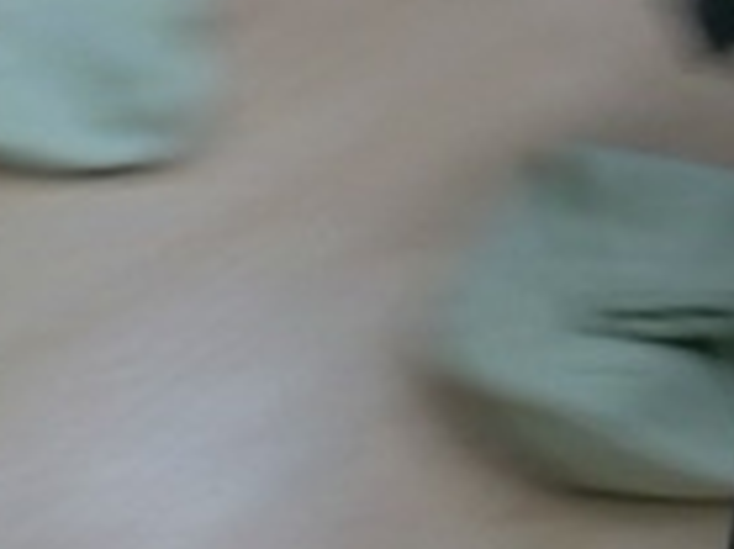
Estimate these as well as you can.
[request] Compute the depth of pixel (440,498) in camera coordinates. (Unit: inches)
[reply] 7.5 inches
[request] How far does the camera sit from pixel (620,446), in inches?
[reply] 7.9 inches
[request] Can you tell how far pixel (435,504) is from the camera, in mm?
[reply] 190 millimetres
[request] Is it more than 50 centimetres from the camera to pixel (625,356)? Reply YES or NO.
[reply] NO
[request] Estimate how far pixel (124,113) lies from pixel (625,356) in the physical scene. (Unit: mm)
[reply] 113 millimetres
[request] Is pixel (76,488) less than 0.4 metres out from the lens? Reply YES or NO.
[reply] YES
